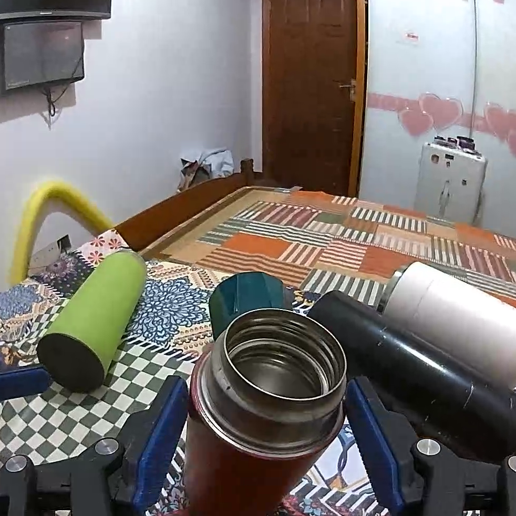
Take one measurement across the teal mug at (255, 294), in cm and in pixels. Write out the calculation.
Physical size ~ 6.7 cm
Edges: (209, 313), (283, 283)
Apparent size = sqrt((283 - 209)**2 + (313 - 283)**2) = 80 px
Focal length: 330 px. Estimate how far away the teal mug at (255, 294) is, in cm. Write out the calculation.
Depth = focal length * physical size / apparent size = 330 * 6.7 / 80 = 27.6 cm
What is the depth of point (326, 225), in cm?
105.7
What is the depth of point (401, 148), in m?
1.788
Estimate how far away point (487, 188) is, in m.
1.644
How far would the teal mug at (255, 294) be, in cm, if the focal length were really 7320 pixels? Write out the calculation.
Depth = focal length * physical size / apparent size = 7320 * 6.7 / 80 = 613.0 cm
